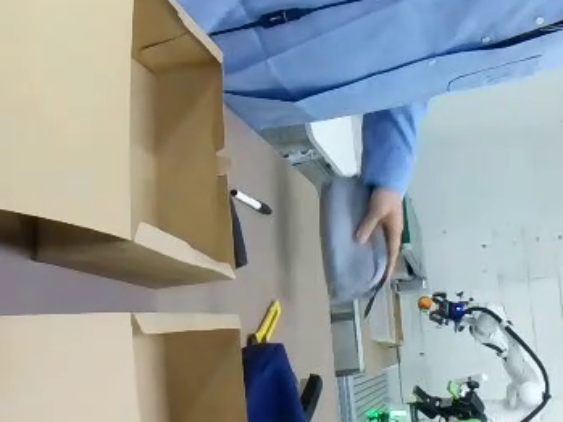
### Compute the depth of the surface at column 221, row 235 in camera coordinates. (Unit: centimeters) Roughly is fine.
Somewhere near 56 centimetres.

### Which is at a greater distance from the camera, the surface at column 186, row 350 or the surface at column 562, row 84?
The surface at column 562, row 84, it's more distant.

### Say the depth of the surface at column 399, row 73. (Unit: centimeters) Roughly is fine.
That's 74 centimetres.

